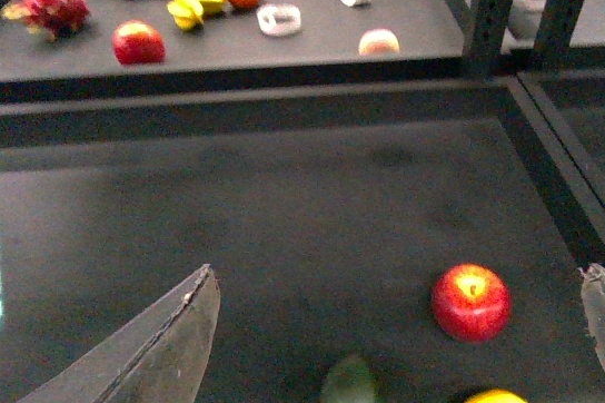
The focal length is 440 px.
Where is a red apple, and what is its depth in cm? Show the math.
Pixel: (470, 296)
Edges: (443, 275), (499, 331)
Size in pixels = sqrt((499 - 443)^2 + (331 - 275)^2) = 79 px
Physical size ≈ 7.7 cm
Depth = focal length * physical size / size in pixels = 440 * 7.7 / 79 = 42.9 cm
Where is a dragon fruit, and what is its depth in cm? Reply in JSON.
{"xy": [52, 9], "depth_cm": 94.3}
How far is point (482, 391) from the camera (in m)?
0.438
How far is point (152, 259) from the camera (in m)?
0.560
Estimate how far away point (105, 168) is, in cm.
67.9
